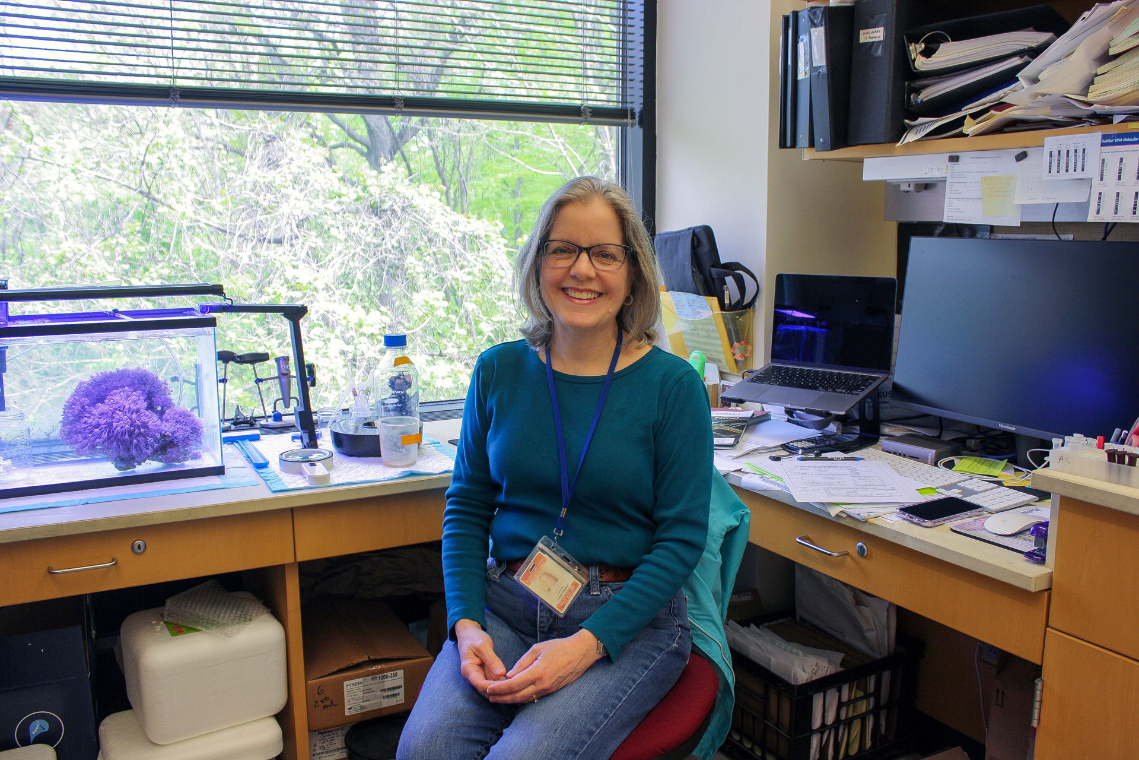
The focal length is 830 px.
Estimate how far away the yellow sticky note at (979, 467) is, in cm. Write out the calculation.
Edges: (955, 463), (1004, 468)
Physical size ≈ 10.3 cm
Size in the image = √((1004 - 955)² + (468 - 463)²) = 49 px
Depth = focal length × physical size / size in the image = 830 × 10.3 / 49 = 174.5 cm
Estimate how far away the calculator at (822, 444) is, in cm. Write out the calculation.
Edges: (783, 443), (858, 440)
Physical size ≈ 17.5 cm
Size in the image = √((858 - 783)² + (443 - 440)²) = 75 px
Depth = focal length × physical size / size in the image = 830 × 17.5 / 75 = 193.7 cm
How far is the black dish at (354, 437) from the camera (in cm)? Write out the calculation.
Edges: (330, 436), (379, 436)
Physical size ≈ 11.5 cm
Size in the image = 379 - 330 = 49 px
Depth = focal length × physical size / size in the image = 830 × 11.5 / 49 = 194.8 cm
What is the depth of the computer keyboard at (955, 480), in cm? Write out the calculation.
Edges: (855, 452), (1028, 503)
Physical size ≈ 35.8 cm
Size in the image = √((1028 - 855)² + (503 - 452)²) = 180 px
Depth = focal length × physical size / size in the image = 830 × 35.8 / 180 = 165.1 cm
